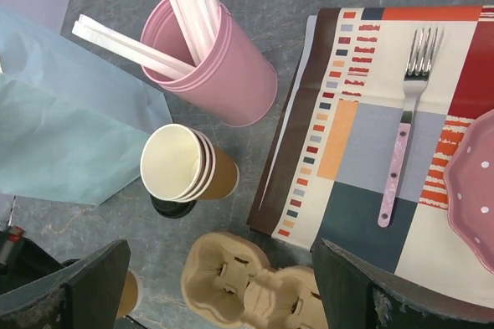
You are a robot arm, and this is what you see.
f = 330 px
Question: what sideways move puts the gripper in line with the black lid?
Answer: Best guess: 7.7 cm left.

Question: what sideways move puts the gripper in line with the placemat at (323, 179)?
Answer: Best guess: 12.5 cm right.

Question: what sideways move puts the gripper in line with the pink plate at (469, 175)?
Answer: Best guess: 24.7 cm right.

